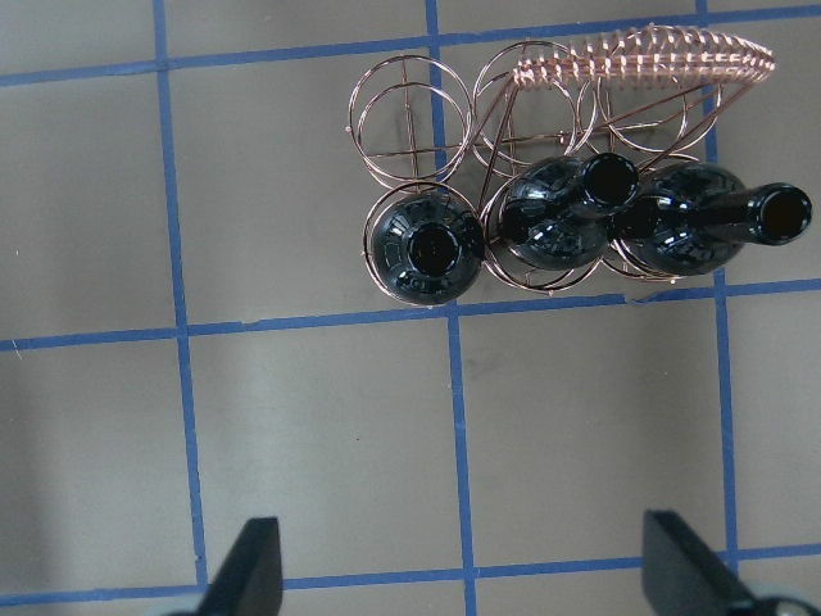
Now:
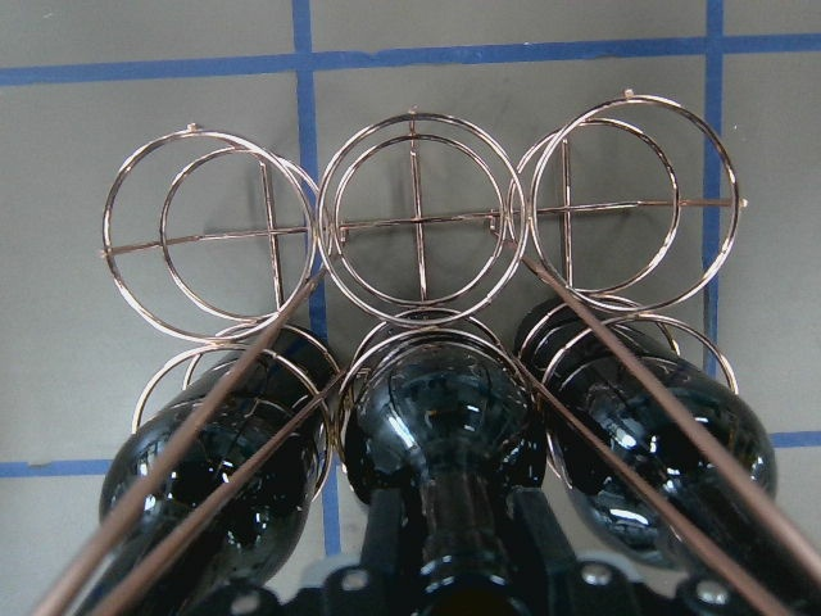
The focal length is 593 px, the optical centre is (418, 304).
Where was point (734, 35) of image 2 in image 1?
[715, 11]
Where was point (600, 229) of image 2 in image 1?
[635, 141]
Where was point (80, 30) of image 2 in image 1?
[287, 26]
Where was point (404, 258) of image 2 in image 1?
[502, 166]
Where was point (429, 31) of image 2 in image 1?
[514, 17]
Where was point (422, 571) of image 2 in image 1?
on the gripper
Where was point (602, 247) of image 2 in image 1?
[636, 153]
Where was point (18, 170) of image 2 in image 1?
[244, 117]
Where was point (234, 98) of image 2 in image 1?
[387, 65]
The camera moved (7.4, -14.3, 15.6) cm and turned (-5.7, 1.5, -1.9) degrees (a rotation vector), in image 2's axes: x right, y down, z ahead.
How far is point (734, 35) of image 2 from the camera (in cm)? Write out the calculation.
Same point in image 1: (715, 11)
Lens distortion: small
Without the rotation = (715, 11) rotated by (5.7, -1.5, 1.9) degrees = (723, -51)
Disparity in y = -51 - 35 = -86 px
Pixels from centre = -51 - 304 = -355 px
Depth = (focal length · move down - pixels from centre · move ahead) / disparity = (593 · (-14.3) - (-355) · 15.6) / (-86) = (-8479.9 - (-5538)) / (-86) = -2941.9 / (-86) = 34.2 cm
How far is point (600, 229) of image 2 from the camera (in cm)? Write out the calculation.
Same point in image 1: (635, 141)
Lens distortion: small
Without the rotation = (635, 141) rotated by (5.7, -1.5, 1.9) degrees = (631, 85)
Disparity in y = 85 - 229 = -144 px
Pixels from centre = 85 - 304 = -219 px
Depth = (focal length · move down - pixels from centre · move ahead) / disparity = (593 · (-14.3) - (-219) · 15.6) / (-144) = (-8479.9 - (-3416.4)) / (-144) = -5063.5 / (-144) = 35.2 cm
